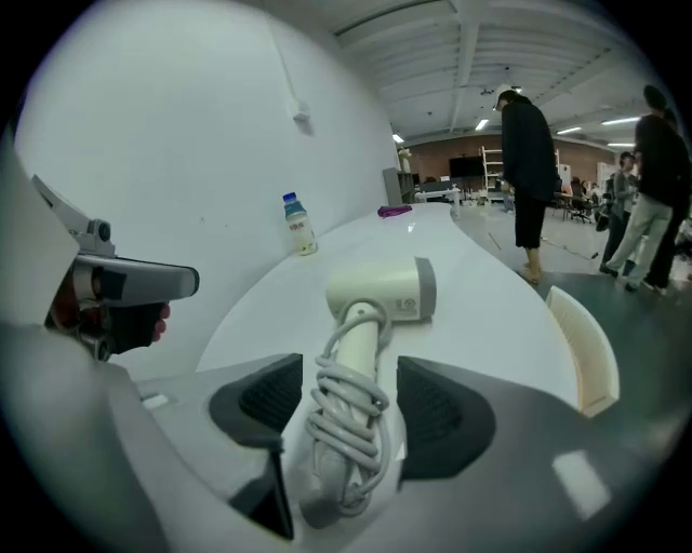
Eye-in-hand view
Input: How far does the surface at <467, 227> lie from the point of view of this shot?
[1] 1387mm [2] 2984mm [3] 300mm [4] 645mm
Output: [2] 2984mm
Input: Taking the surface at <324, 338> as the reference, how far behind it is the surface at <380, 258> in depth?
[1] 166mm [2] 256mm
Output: [1] 166mm
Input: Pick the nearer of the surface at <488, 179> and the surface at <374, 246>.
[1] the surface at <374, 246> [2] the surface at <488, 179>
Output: [1] the surface at <374, 246>
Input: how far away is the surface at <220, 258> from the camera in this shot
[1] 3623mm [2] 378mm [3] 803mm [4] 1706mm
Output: [2] 378mm
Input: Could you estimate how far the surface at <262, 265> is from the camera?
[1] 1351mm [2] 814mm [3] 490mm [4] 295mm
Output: [3] 490mm
